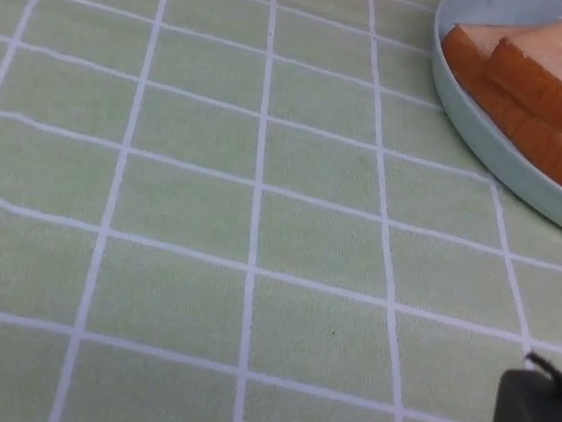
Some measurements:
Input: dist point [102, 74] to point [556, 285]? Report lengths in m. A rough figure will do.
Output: They're about 0.18 m apart.
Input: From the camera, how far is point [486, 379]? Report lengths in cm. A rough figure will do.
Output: The camera is 27 cm from point [486, 379].
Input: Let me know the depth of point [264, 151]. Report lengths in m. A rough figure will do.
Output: Close to 0.30 m.
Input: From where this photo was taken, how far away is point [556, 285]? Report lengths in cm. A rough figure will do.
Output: 31 cm, roughly.
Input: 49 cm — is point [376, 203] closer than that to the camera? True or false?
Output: True
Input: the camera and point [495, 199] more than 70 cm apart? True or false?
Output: False
